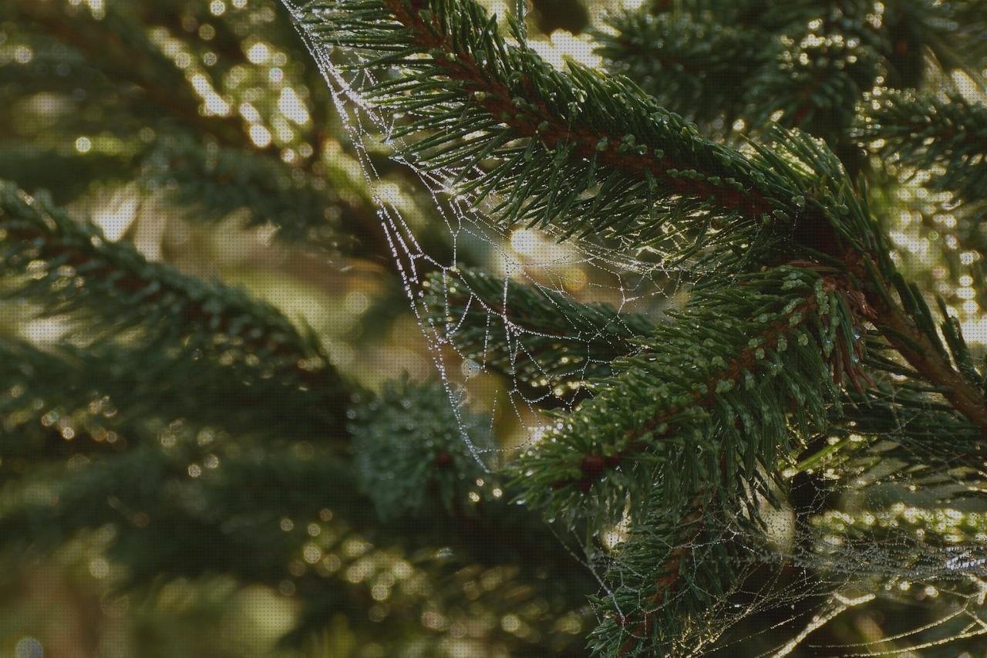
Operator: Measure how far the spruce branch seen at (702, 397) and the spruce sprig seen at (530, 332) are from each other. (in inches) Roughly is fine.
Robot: That's roughly 5in.
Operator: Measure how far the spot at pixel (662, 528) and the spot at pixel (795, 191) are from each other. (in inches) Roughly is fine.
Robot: That's roughly 4in.
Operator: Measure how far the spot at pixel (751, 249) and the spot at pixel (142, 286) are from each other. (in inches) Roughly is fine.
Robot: That's roughly 10in.
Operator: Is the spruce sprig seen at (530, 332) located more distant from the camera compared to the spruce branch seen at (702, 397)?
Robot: Yes
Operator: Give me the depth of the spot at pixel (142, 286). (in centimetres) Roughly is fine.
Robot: It's 44cm away.
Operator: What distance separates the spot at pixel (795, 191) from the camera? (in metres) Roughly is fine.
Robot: 0.28m.
